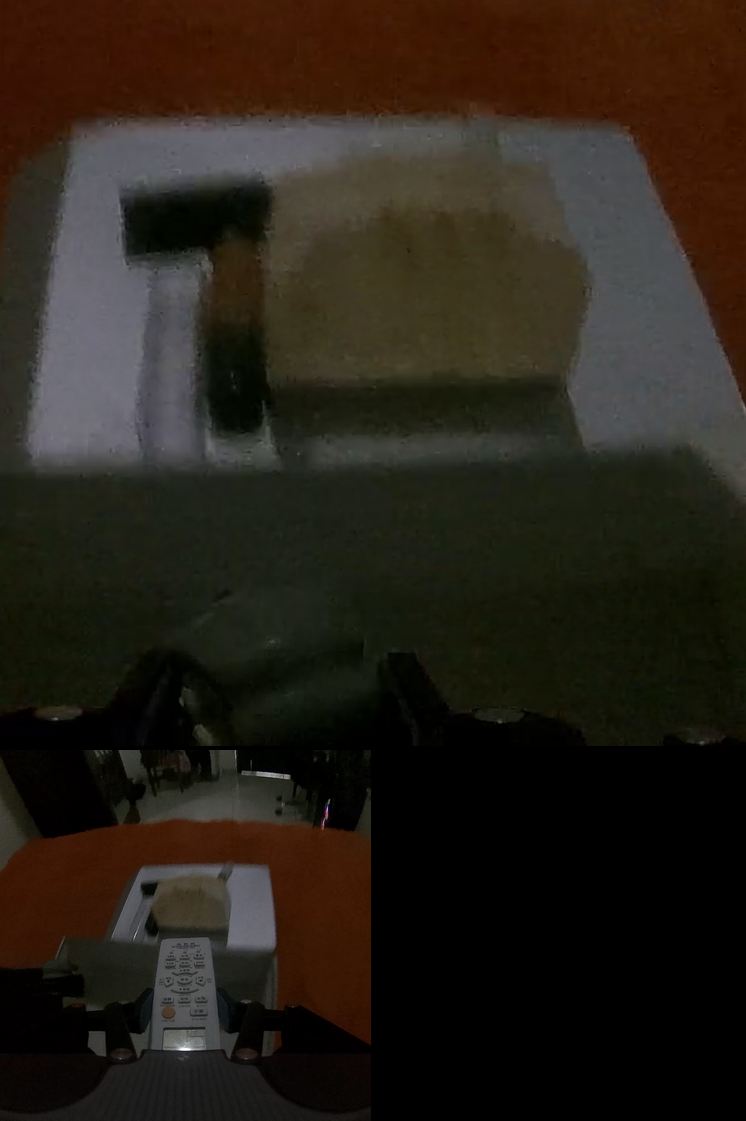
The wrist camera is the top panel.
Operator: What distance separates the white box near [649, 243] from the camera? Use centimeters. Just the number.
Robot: 49.7
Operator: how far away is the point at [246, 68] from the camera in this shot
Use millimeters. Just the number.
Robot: 586
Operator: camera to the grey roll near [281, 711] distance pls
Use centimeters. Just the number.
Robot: 12.6
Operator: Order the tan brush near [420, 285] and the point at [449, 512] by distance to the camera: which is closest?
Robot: point at [449, 512]
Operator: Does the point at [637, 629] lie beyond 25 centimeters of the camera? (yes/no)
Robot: yes
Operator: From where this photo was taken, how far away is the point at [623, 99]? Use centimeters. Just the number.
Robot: 61.7
